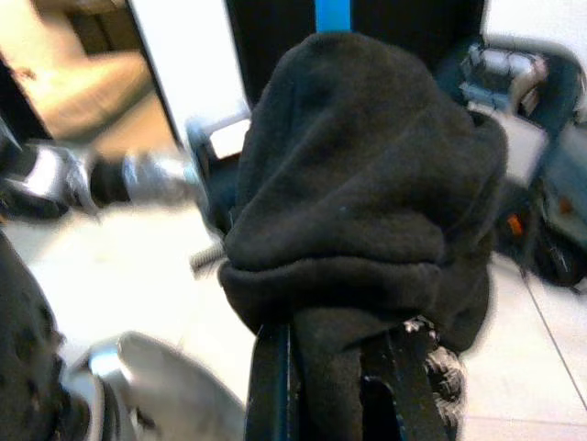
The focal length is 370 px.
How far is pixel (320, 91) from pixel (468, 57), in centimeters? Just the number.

101.9

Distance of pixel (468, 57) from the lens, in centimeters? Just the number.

93.4

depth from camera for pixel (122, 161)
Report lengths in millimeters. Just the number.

378

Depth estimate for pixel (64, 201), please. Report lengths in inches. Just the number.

13.7

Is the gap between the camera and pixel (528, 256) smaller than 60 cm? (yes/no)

no

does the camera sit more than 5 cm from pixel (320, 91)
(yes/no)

yes

